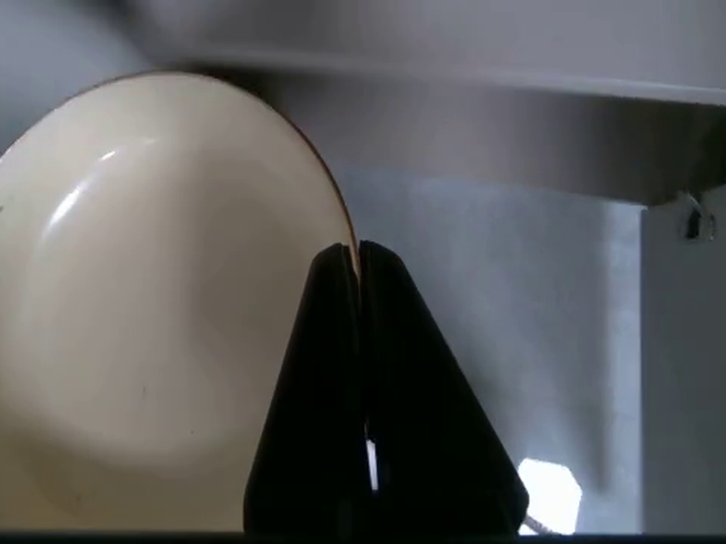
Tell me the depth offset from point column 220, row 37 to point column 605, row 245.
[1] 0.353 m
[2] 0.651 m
1
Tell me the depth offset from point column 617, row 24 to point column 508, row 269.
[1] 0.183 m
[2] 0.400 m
2
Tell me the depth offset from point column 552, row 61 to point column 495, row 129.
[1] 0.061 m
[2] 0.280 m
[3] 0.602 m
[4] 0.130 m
2
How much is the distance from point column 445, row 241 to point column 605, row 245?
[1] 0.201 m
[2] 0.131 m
1
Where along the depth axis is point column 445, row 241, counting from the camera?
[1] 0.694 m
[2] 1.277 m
1
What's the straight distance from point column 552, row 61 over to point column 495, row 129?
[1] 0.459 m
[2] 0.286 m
2
